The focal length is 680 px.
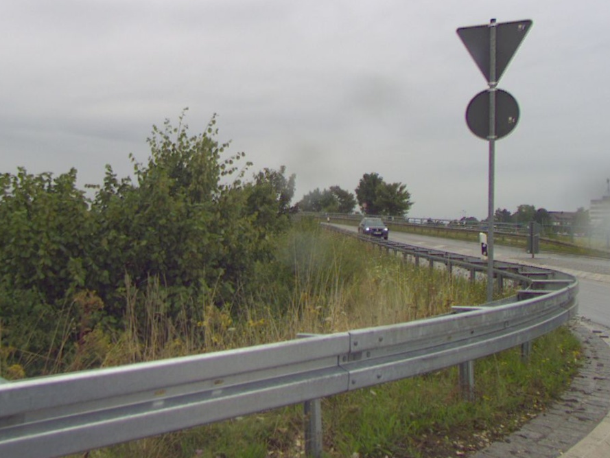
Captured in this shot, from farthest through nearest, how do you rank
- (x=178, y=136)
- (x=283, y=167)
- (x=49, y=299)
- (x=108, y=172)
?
1. (x=283, y=167)
2. (x=178, y=136)
3. (x=108, y=172)
4. (x=49, y=299)

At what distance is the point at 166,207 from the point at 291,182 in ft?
137

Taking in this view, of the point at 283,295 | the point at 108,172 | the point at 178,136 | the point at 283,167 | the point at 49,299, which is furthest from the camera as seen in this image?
the point at 283,167

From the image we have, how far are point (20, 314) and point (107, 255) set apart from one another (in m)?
1.27

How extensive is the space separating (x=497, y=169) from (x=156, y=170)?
4.51 metres

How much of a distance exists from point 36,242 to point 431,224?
58.2 meters

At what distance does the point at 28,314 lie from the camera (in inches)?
291

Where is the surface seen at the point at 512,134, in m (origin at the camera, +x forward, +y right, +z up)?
(9.26, 2.55, 1.16)

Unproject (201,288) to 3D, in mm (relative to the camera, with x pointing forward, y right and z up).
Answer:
(8437, -1296, -722)

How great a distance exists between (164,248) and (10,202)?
2.07m

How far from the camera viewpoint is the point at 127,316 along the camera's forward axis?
26.6 feet

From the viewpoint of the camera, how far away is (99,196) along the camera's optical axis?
9462mm

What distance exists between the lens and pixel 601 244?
40211 millimetres

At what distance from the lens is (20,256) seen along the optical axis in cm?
771

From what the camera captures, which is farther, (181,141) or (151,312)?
(181,141)

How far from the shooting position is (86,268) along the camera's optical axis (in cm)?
803

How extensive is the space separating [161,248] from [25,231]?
176 cm

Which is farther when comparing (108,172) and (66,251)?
(108,172)

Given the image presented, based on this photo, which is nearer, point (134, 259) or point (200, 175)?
point (134, 259)

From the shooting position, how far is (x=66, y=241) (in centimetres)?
793

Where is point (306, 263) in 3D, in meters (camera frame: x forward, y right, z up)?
(13.36, -0.02, -0.64)

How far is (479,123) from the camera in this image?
28.7ft

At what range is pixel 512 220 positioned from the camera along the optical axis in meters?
50.7
